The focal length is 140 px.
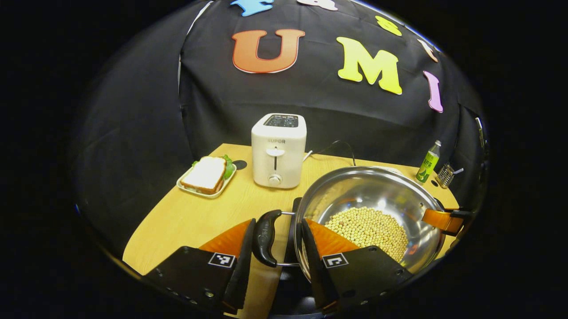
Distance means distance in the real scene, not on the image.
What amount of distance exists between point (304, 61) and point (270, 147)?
455 millimetres

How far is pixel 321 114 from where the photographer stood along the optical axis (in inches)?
20.61

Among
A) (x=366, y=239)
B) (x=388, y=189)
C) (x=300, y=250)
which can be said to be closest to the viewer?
(x=300, y=250)

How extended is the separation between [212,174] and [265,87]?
414mm

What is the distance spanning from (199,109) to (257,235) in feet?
2.052

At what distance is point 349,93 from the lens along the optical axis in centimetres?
46.7

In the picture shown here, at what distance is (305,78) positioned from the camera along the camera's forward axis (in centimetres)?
45.9

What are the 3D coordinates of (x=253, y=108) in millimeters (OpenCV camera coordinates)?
(-116, -243, 523)

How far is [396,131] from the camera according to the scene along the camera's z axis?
1.654 ft

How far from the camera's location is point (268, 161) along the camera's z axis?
0.298 m

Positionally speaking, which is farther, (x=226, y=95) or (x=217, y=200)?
(x=226, y=95)

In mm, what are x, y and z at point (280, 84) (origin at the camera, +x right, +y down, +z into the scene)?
(-7, -339, 476)

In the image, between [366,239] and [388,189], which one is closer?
[366,239]

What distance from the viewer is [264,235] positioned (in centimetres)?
11.4

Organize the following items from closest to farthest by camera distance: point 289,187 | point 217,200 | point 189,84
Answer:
point 217,200, point 289,187, point 189,84

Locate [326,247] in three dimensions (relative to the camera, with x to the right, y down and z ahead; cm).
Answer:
(3.2, 7.2, 8.2)

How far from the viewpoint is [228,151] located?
501 millimetres

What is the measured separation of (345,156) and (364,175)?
410 millimetres

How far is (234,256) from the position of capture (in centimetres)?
6.9

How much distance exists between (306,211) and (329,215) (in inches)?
2.37

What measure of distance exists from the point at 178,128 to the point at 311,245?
0.662m

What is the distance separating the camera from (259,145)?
0.283 metres

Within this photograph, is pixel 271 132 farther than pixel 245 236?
Yes
